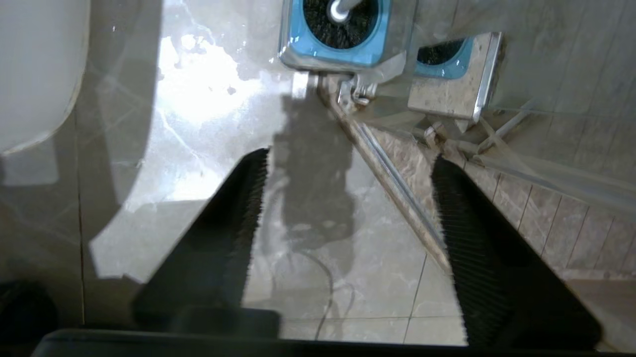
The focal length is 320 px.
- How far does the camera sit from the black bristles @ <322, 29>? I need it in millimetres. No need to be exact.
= 311
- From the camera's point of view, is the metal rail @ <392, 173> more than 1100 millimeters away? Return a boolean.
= False
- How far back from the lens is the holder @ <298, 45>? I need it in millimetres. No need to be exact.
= 311
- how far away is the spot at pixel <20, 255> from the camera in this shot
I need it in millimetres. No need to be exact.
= 470
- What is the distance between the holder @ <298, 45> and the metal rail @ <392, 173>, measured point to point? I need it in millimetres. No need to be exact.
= 269
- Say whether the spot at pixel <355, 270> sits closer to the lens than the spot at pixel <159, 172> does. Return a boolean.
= False
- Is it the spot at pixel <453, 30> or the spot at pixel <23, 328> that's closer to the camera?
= spot at pixel <453, 30>
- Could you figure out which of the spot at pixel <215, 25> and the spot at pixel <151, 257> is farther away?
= spot at pixel <151, 257>
